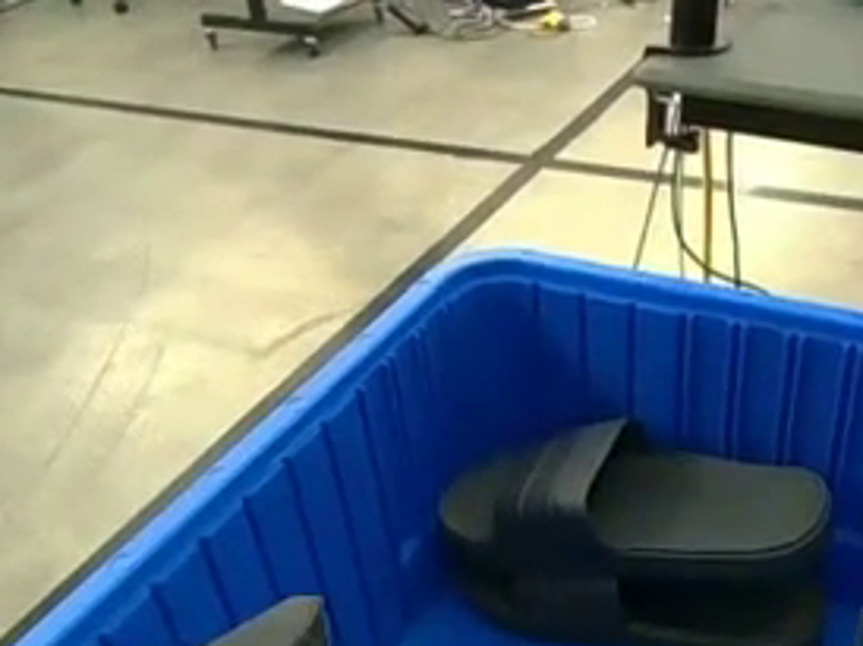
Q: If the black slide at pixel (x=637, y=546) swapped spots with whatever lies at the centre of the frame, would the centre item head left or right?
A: right
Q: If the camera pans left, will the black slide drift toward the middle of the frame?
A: no
